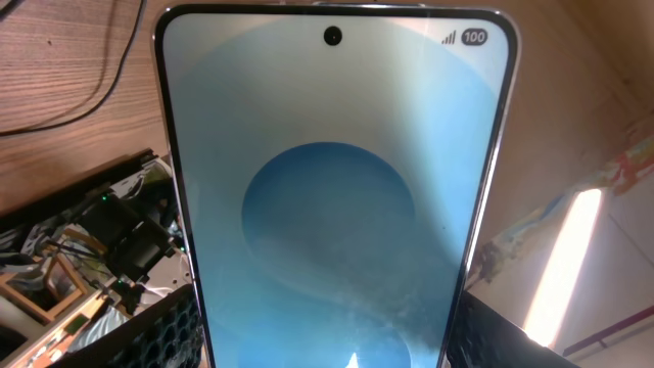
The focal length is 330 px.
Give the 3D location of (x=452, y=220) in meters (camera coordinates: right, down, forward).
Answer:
(0.029, 0.008, 0.077)

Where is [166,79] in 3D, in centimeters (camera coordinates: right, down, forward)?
(-3.2, -2.1, 6.6)

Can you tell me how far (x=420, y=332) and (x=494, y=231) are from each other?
37.74 inches

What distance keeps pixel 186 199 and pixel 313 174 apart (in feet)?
0.098

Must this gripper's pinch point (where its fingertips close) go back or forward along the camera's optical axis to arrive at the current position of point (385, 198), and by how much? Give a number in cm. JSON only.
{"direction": "back", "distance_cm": 2.0}

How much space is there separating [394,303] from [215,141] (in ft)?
0.197

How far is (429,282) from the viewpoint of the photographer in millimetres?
84

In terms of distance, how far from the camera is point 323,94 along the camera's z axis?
6.7 cm

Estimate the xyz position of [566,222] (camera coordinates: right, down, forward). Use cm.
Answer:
(166.8, 25.9, 228.6)

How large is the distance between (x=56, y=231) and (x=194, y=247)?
0.506 metres

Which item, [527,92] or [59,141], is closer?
[59,141]

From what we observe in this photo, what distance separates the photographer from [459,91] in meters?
0.066

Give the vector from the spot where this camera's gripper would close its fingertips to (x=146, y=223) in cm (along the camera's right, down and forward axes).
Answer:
(-26.5, 2.2, 38.9)

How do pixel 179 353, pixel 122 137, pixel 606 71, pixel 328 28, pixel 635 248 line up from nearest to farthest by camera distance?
pixel 328 28
pixel 179 353
pixel 122 137
pixel 606 71
pixel 635 248

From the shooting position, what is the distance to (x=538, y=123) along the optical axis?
791 millimetres

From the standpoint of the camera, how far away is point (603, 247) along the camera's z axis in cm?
224.1

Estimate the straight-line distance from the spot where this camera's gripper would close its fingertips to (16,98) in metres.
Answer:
0.310

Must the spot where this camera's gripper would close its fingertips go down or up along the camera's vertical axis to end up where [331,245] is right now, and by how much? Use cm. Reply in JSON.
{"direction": "up", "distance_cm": 1.9}

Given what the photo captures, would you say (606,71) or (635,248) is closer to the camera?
(606,71)

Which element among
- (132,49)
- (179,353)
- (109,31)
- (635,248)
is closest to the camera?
(179,353)

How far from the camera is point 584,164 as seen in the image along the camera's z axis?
0.818 metres

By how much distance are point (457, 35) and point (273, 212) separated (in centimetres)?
5.3

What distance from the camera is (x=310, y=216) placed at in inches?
3.04

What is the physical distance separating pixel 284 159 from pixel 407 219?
31 millimetres

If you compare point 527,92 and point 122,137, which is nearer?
point 122,137

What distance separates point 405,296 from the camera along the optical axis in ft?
0.281

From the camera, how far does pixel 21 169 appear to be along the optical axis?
33.3 centimetres
